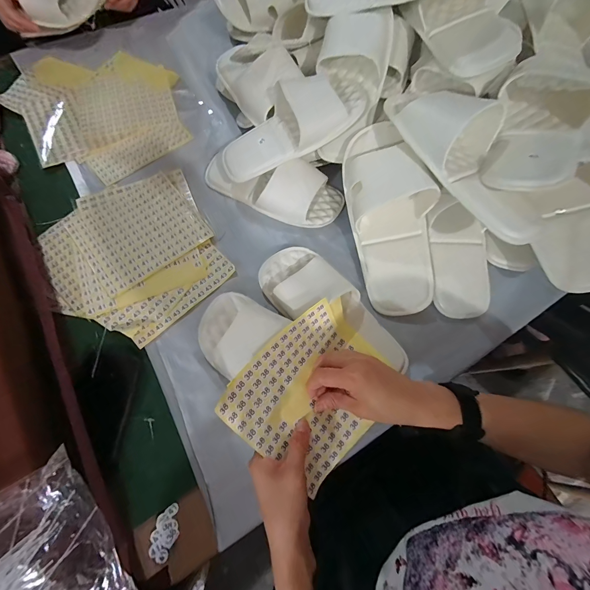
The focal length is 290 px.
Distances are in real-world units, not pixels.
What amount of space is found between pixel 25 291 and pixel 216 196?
0.925ft

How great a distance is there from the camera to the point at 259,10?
1.845 feet

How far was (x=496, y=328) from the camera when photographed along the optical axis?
0.413m

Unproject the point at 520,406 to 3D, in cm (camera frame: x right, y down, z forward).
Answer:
(24.9, 12.3, 32.0)

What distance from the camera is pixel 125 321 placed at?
1.295 feet

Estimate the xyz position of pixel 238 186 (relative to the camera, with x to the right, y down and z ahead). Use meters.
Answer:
(-0.093, -0.180, 0.478)

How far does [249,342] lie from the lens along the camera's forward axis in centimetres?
36.0

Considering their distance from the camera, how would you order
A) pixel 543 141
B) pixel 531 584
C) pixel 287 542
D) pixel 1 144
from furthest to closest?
pixel 1 144
pixel 543 141
pixel 287 542
pixel 531 584

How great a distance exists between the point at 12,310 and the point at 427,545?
49.3cm

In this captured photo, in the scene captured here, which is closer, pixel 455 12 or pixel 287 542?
pixel 287 542

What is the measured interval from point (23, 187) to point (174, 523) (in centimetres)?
54.4

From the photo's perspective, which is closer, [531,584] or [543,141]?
[531,584]

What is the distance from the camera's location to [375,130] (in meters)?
0.427

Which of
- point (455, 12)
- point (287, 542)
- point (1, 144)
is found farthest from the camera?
point (1, 144)

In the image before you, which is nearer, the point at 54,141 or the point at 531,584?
the point at 531,584

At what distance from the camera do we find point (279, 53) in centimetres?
43.9

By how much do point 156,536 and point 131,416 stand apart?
12.9cm

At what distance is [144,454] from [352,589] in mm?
322

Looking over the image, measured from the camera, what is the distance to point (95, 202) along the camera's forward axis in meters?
0.462

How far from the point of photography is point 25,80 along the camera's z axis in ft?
1.831

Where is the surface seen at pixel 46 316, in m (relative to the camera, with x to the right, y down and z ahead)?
(-0.299, 0.026, 0.348)

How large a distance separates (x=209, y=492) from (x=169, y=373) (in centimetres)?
14.6

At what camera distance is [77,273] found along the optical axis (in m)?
0.413
